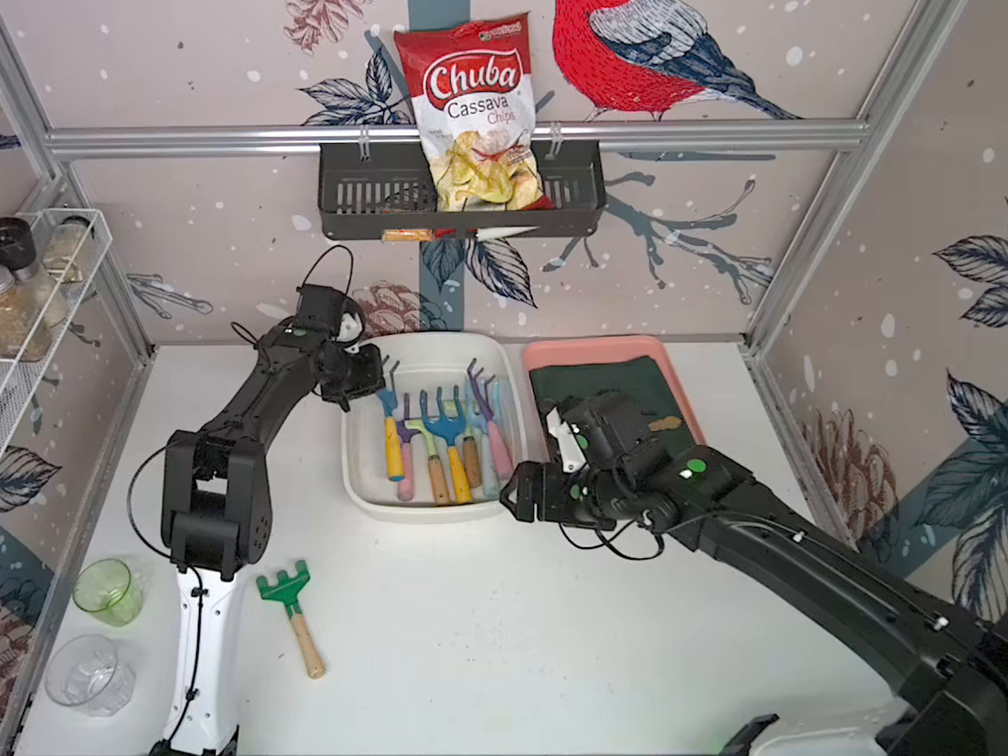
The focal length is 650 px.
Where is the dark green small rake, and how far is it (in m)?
(287, 588), 0.921 m
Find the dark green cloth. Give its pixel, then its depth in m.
(613, 388), 1.150 m
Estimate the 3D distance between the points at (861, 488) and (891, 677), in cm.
65.6
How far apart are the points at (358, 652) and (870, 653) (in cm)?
59.0
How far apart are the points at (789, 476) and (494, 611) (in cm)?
54.5
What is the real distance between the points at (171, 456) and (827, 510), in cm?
101.5
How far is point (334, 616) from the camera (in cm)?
89.2
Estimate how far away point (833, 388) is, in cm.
112.2
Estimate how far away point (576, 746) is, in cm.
79.1
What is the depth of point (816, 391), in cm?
111.6
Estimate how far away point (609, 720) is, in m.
0.827
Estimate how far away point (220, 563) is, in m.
0.624
